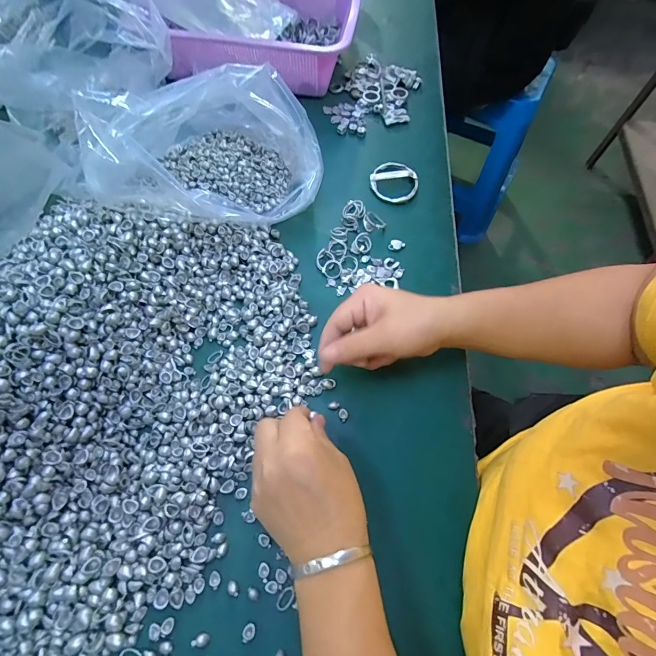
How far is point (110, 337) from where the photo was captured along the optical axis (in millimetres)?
326

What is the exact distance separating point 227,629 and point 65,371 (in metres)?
0.233

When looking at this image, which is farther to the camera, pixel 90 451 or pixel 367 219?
pixel 367 219

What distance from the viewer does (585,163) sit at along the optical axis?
1.395 metres

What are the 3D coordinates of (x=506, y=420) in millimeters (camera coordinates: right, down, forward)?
(225, 116, 465)

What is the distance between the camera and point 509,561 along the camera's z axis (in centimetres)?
21.3

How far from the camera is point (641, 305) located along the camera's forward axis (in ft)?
0.876

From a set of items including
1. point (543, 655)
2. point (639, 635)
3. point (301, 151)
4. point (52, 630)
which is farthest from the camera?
point (301, 151)

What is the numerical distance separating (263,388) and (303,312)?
8.9 centimetres

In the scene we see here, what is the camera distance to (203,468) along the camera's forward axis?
0.306 metres

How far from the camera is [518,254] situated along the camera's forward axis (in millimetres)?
1316

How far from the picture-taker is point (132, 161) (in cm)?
35.5

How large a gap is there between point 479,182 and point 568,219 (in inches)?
22.95

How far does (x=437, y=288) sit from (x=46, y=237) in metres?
0.387

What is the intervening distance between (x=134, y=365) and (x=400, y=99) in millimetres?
499

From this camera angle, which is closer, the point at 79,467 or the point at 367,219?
the point at 79,467

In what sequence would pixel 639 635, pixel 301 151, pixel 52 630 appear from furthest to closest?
pixel 301 151, pixel 52 630, pixel 639 635

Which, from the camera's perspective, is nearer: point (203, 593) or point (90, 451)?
point (203, 593)

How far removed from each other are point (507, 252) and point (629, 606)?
1325 millimetres

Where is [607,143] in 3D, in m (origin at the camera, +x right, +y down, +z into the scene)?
(1.004, -0.662, 1.329)

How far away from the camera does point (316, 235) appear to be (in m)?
0.436

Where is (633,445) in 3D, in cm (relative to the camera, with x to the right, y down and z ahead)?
(14.9, 5.7, 18.1)

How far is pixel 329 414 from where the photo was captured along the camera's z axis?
1.109ft
